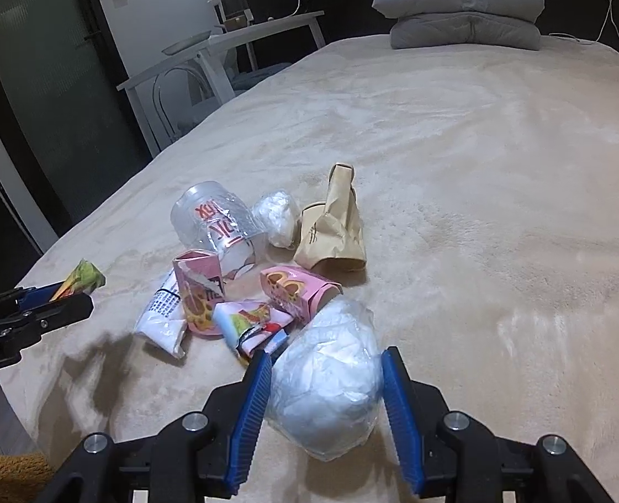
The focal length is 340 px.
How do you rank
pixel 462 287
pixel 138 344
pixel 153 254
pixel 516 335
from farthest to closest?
pixel 153 254 > pixel 138 344 > pixel 462 287 > pixel 516 335

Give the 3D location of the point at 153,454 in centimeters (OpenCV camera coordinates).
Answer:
(-3.6, 4.5, 6.1)

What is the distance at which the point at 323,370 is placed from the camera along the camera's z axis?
0.356 ft

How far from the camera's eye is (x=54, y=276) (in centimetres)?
40.4

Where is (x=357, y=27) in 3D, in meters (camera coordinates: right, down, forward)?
(0.247, -1.236, 1.555)

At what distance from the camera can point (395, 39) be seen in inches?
46.51

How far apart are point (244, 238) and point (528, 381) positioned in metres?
0.219

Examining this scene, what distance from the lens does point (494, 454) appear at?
0.190 feet

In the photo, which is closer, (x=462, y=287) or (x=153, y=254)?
(x=462, y=287)

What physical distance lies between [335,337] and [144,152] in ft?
5.608

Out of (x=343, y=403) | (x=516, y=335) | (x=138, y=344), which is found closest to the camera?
(x=343, y=403)

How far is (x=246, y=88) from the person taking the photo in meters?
1.536

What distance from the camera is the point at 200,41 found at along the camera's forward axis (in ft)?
3.337

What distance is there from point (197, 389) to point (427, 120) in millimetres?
442

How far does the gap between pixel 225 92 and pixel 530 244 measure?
1132 millimetres

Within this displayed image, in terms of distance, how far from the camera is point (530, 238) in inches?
9.14

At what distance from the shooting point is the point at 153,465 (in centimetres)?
5.8

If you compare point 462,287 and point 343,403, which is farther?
point 462,287

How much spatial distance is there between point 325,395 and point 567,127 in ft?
1.624

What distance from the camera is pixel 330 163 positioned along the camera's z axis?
1.320ft

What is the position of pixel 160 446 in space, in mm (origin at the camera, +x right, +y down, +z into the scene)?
(-35, 45, 64)

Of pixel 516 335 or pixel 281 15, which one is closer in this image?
pixel 516 335

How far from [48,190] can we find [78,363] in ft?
4.141
